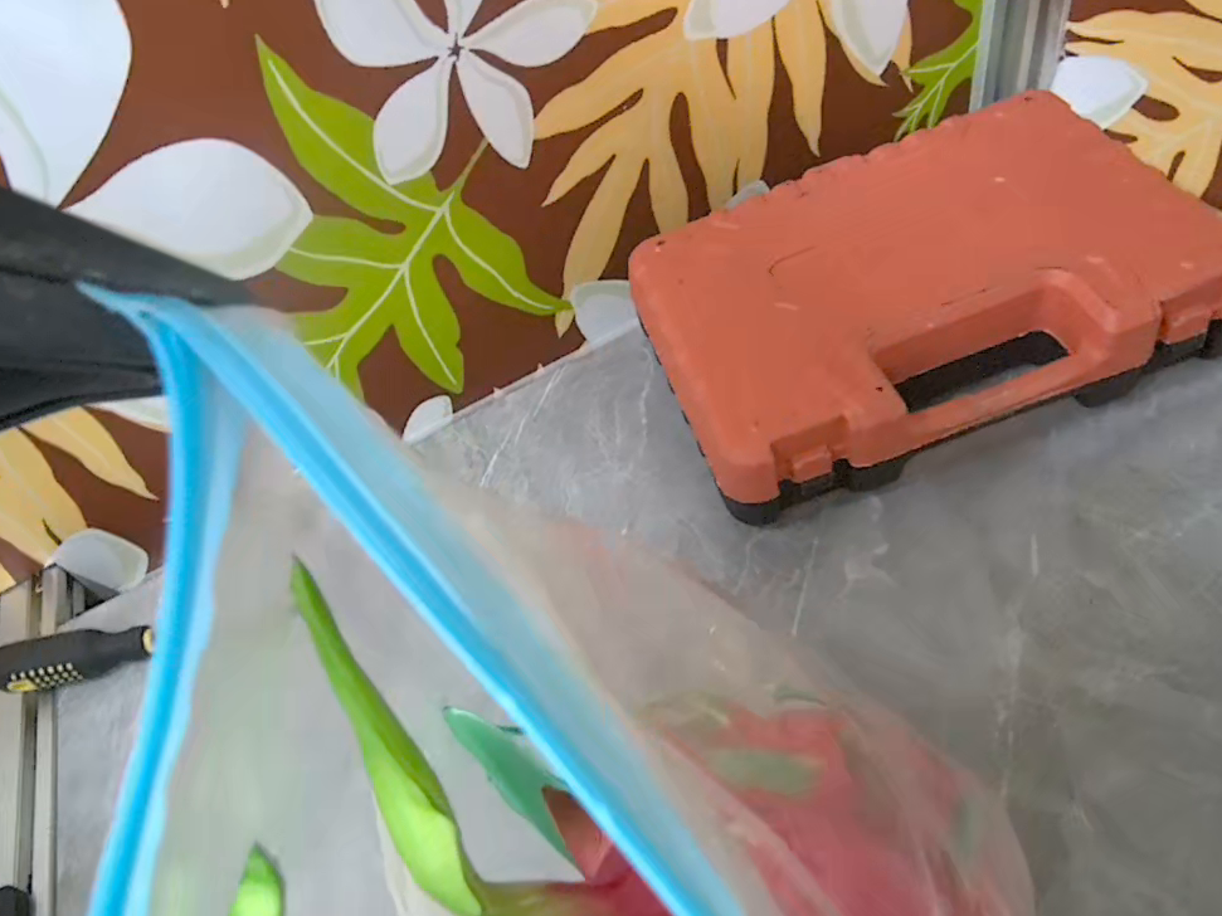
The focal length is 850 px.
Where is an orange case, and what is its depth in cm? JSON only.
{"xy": [842, 311], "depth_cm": 43.8}
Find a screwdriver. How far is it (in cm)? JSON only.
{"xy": [71, 657], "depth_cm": 48.7}
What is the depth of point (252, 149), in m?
0.447
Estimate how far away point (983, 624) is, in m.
0.381
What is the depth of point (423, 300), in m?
0.547
